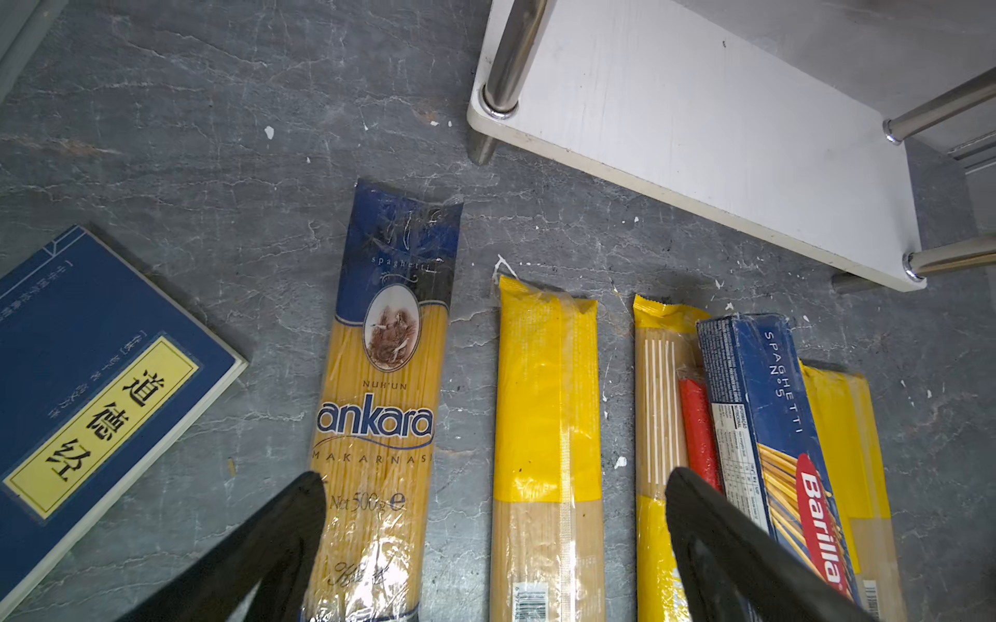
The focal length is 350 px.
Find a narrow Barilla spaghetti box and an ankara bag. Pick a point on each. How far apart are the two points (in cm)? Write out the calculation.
Narrow Barilla spaghetti box: at (782, 431), depth ≈ 24.5 cm
Ankara bag: at (383, 388), depth ≈ 22.9 cm
Difference in the image plane ≈ 27.7 cm
Depth difference = 24.5 - 22.9 = 1.6 cm
Distance = sqrt(difference in the image plane^2 + depth difference^2) = sqrt(27.7^2 + 1.6^2) = 27.7 cm
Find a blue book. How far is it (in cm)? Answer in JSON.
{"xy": [96, 371], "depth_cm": 20.1}
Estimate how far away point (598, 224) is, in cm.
34.1
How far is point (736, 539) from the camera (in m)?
0.069
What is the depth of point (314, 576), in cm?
20.0
